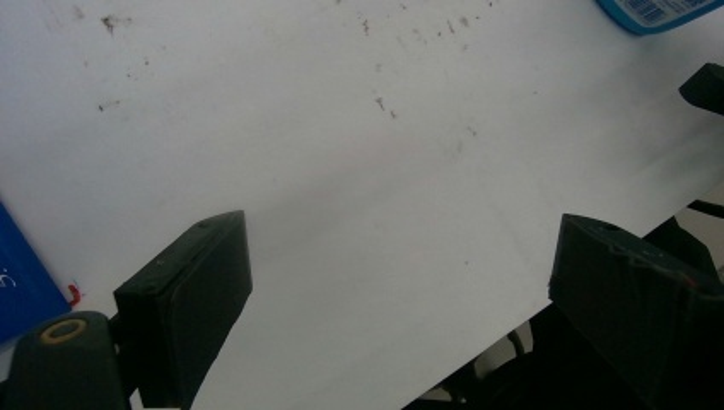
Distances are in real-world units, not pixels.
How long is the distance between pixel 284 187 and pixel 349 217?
0.131ft

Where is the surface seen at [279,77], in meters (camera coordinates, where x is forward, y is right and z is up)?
(0.202, -0.046, 0.070)

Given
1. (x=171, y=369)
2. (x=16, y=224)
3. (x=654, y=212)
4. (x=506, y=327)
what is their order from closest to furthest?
(x=171, y=369)
(x=16, y=224)
(x=506, y=327)
(x=654, y=212)

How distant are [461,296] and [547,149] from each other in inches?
4.37

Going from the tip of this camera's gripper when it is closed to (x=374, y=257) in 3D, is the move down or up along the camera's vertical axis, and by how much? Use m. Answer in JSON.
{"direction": "down", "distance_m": 0.022}

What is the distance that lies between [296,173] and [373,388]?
131 millimetres

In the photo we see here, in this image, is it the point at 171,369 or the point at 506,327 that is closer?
the point at 171,369

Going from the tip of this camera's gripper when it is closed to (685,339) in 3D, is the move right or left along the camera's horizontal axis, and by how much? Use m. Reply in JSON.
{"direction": "right", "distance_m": 0.042}

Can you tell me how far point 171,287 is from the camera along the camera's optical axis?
0.211 feet

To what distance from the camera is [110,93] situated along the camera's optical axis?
184mm

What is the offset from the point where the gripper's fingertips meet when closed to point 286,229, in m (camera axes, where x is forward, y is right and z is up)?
(0.089, -0.051, -0.006)

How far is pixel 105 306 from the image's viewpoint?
7.16 inches

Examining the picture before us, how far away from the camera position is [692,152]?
26.9 centimetres

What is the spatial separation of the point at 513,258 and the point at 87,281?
0.776 feet

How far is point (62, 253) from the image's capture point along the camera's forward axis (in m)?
0.178

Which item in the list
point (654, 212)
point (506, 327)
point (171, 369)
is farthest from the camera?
point (654, 212)

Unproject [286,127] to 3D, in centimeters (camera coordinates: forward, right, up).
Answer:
(20.3, -4.2, 4.3)

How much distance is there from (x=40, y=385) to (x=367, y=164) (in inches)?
6.92

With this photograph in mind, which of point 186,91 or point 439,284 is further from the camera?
point 439,284

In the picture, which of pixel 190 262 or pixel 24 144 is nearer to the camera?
pixel 190 262

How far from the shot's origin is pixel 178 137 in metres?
0.191

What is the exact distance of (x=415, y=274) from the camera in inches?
8.65

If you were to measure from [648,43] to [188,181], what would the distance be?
1.042 ft

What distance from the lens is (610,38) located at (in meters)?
0.253

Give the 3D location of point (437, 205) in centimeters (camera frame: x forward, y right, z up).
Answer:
(22.3, 4.5, 0.0)

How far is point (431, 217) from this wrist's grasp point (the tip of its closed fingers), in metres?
0.113

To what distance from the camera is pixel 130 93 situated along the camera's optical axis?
186 millimetres
